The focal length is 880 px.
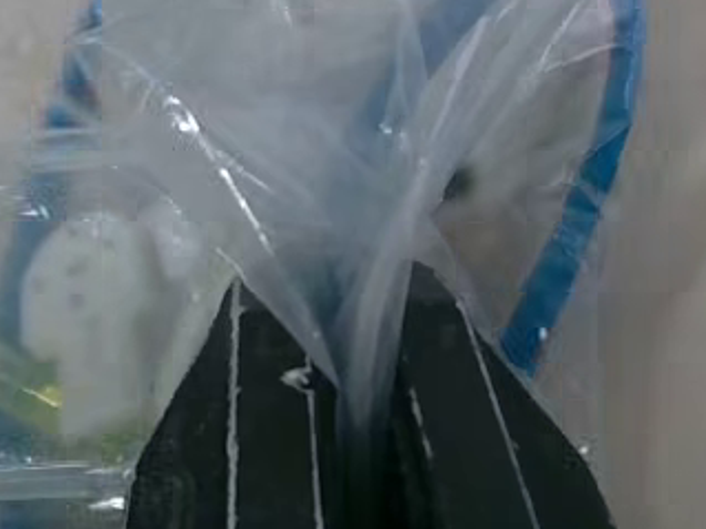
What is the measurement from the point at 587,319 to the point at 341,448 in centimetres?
4.8

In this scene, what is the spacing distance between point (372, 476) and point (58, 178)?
64mm

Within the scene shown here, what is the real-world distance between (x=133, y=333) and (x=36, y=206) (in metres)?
0.024

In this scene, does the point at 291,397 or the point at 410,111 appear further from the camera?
the point at 410,111

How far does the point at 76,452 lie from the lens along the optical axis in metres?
0.102

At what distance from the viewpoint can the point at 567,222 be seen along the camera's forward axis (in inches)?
4.16

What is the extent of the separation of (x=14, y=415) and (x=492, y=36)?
73 millimetres

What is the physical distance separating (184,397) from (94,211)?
47 millimetres

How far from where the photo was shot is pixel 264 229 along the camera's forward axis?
91mm

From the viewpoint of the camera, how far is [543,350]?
0.106m

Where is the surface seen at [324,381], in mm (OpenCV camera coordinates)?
(-2, 9, 71)

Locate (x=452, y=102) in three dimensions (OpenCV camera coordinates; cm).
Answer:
(1.1, -1.8, 9.6)

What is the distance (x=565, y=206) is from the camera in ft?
0.346

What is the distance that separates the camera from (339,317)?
7.8 centimetres

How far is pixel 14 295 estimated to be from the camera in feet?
0.360

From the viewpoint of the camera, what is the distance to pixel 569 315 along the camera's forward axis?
10.7 centimetres

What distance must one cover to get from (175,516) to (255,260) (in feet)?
0.107

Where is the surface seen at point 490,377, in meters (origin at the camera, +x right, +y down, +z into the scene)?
(0.010, 0.009, 0.071)

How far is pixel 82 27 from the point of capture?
12.2 cm
